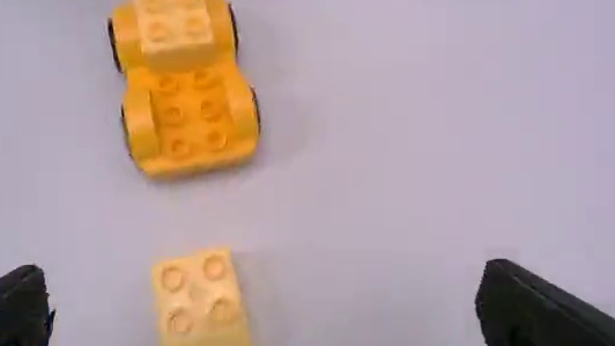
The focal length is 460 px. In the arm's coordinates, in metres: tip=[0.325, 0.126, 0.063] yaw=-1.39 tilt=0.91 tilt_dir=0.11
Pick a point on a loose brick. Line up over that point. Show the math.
Loose brick: pixel (200, 317)
Where the gripper would land: (247, 314)
Error right in the picture ≈ -0.018 m
Error up in the picture ≈ -0.002 m
Picture right, in the arm's axes = (cos(yaw), sin(yaw)) = (cos(-1.39), sin(-1.39)) = (0.180, -0.984)
Picture up, in the arm's axes = (-sin(yaw), cos(yaw)) = (0.984, 0.180)
Move = error right × picture right + error up × picture up = -0.018 × (0.180, -0.984) + (-0.002) × (0.984, 0.180) = (-0.005, 0.017) m
New position = tip + move = (0.325, 0.126) + (-0.005, 0.017) = (0.320, 0.143) m
Length of the move = √((-0.005)² + 0.017²) = 0.018 m
Already lined up (within 0.02 m)? 0.018 < 0.02, so yes
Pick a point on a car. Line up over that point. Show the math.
Car: pixel (191, 118)
Where the gripper would land: (247, 314)
Error right in the picture ≈ -0.025 m
Error up in the picture ≈ 0.079 m
Picture right, in the arm's axes = (cos(yaw), sin(yaw)) = (cos(-1.39), sin(-1.39)) = (0.180, -0.984)
Picture up, in the arm's axes = (-sin(yaw), cos(yaw)) = (0.984, 0.180)
Move = error right × picture right + error up × picture up = -0.025 × (0.180, -0.984) + 0.079 × (0.984, 0.180) = (0.073, 0.039) m
New position = tip + move = (0.325, 0.126) + (0.073, 0.039) = (0.398, 0.165) m
Length of the move = √(0.073² + 0.039²) = 0.083 m
Already lined up (within 0.02 m)? 0.083 ≥ 0.02, so no
